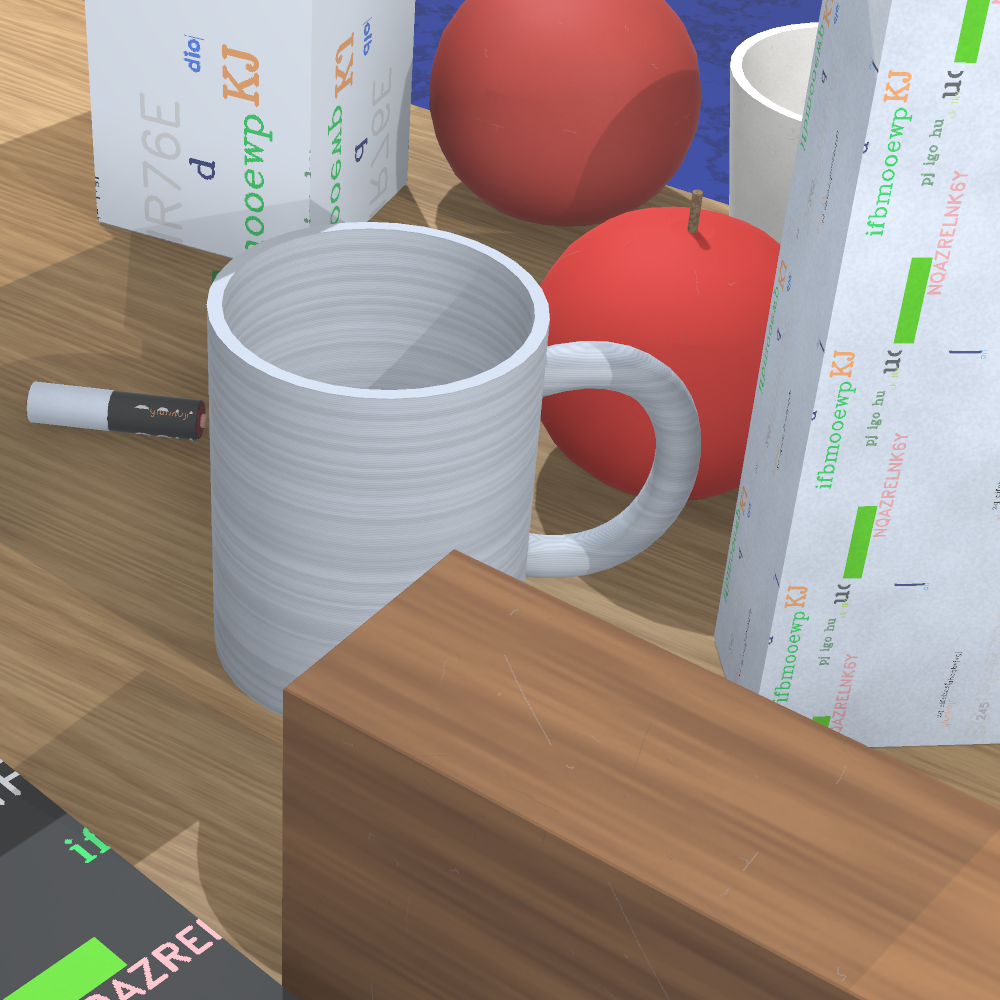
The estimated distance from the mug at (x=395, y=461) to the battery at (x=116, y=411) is fourteen centimetres.
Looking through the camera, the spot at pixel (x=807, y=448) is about thirty-eight centimetres away.
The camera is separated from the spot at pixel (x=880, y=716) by forty-three centimetres.
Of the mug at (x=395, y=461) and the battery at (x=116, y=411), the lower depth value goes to the mug.
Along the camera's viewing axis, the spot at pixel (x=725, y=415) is forty-six centimetres out.
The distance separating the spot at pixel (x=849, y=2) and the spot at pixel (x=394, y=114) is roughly twenty-seven centimetres.
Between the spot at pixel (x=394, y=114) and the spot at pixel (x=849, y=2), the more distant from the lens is the spot at pixel (x=394, y=114).
